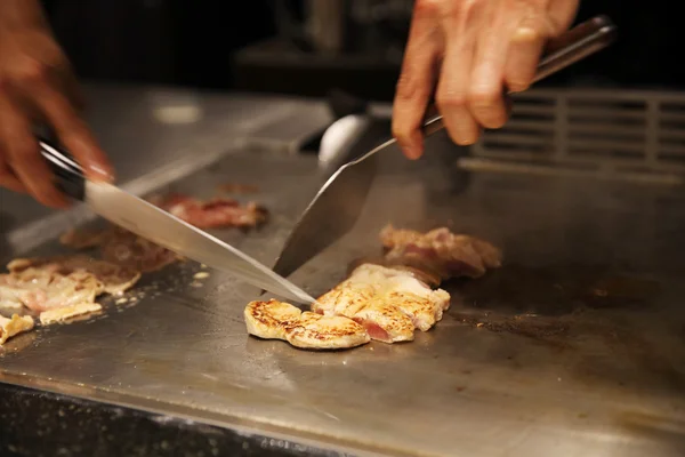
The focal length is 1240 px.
Q: What distance is the seared meat piece located at <385, 302> from the camera at in centimeters?
A: 75.1 centimetres
Q: In three-dimensional space, how far apart are the seared meat piece located at <385, 302> and the metal spatula located at <363, 169> in centimeters?
A: 11.9 centimetres
Q: How much distance separates the camera from the metal spatula in centimeters?
A: 83.4 centimetres
Q: How far off is the surface at <387, 283> from whoever took this picture in centimeters?
A: 77.6 centimetres
Q: i need the depth for the surface at <505, 273>
(Unit: centimeters)
A: 81.7 centimetres
Q: Guess how far the surface at <87, 333> is from the lens. (Unit: centimeters)
A: 75.5 centimetres
